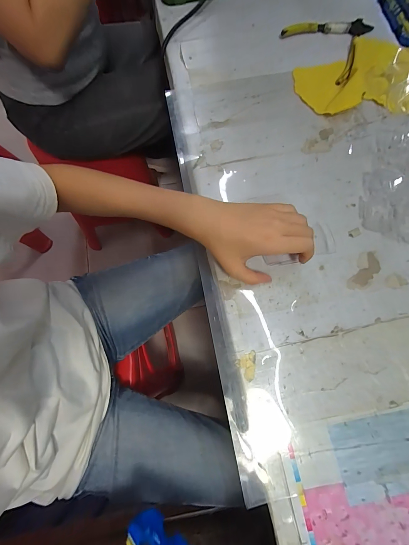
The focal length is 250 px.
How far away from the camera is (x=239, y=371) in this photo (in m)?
0.28

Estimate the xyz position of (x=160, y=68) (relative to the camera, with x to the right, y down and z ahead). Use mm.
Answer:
(-91, -422, 521)

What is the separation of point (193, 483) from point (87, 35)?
2.749 ft

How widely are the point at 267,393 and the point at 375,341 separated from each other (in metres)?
0.14

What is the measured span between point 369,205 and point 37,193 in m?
0.41

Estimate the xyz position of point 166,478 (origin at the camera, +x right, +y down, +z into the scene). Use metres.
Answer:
(-0.062, 0.335, 0.410)

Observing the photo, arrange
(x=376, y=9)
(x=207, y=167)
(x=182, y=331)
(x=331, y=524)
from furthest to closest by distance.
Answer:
1. (x=182, y=331)
2. (x=376, y=9)
3. (x=207, y=167)
4. (x=331, y=524)

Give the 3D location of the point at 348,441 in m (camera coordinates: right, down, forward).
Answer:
(0.147, 0.173, 0.257)

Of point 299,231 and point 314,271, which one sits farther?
point 314,271

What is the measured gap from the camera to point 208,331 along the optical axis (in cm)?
100.9

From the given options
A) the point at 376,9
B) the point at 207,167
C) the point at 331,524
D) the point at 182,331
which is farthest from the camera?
the point at 182,331

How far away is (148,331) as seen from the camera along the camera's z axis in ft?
1.71

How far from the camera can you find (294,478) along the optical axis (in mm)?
249

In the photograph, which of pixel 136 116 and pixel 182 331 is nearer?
pixel 136 116

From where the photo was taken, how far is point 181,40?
42.5 centimetres

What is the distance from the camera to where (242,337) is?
288 millimetres

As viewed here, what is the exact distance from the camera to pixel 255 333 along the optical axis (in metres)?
0.29

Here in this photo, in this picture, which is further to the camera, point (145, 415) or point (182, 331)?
point (182, 331)

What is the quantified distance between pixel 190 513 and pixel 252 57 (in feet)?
3.00

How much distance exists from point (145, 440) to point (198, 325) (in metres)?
0.61

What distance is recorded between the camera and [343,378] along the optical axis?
0.28m

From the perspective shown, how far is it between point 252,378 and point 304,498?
11.6cm

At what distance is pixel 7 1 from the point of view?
314 millimetres
